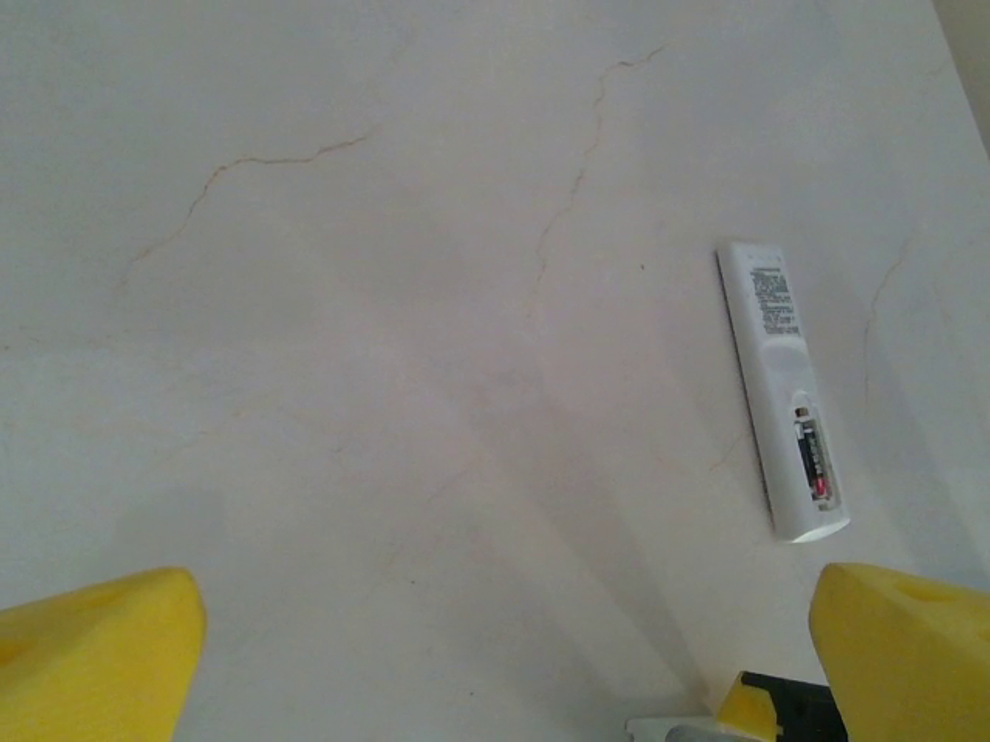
Align with the white remote control: left or right?
Right

would 0.1 m of forward travel leave the gripper short of the white remote control
Return a boolean.
True

